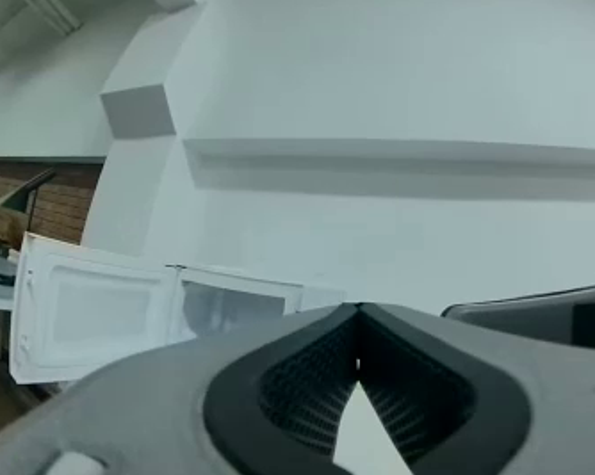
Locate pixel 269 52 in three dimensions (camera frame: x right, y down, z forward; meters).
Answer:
(-0.156, -0.790, 1.006)

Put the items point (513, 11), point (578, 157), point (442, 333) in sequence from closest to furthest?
point (442, 333)
point (578, 157)
point (513, 11)

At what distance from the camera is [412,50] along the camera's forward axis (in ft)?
2.682

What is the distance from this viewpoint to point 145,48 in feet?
3.268

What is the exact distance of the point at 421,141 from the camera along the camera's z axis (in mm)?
765

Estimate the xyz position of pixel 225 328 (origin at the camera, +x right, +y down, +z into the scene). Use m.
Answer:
(-0.239, 0.300, 0.914)

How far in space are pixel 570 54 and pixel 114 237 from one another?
2.076 metres

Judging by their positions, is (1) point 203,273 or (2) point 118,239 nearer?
(1) point 203,273

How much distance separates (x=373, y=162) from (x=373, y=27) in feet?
2.037

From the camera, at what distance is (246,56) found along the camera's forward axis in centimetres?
103.8

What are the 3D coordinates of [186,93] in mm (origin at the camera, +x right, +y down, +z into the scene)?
(-483, -561, 997)

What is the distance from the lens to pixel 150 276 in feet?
2.026

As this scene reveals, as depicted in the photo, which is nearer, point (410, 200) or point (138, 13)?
point (410, 200)

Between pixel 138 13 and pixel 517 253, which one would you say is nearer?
pixel 517 253

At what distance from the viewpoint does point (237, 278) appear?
0.654 meters

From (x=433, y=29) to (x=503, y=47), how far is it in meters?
0.317

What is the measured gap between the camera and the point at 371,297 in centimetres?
88.1

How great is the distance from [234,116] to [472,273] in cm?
104.2

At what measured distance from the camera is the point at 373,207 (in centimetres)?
92.6

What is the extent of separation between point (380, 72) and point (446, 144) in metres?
0.385

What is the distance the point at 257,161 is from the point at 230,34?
2.281 feet

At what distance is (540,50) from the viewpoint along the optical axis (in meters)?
0.647

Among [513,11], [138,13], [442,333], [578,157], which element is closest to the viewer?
[442,333]
